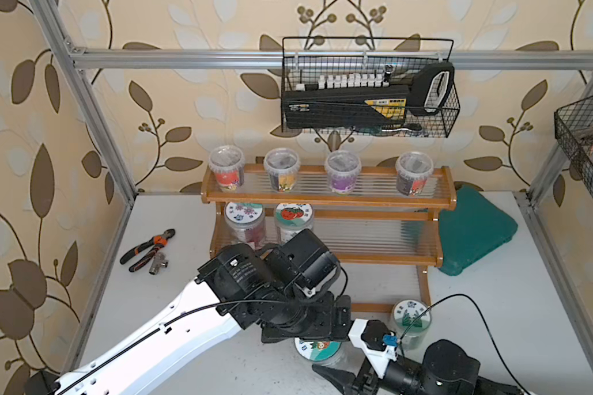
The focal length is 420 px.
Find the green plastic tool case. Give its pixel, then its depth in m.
(471, 229), 0.764 m
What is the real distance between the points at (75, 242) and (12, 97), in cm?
34.8
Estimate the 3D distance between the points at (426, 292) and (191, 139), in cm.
71.1
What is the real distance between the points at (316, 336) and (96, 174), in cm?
83.2
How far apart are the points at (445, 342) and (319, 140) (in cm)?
70.2
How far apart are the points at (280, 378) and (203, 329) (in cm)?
51.9
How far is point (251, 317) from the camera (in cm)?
45.0
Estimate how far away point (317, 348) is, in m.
0.663
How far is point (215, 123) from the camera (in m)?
1.081
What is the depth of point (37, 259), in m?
0.869
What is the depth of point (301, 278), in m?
0.511
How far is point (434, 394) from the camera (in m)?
0.566
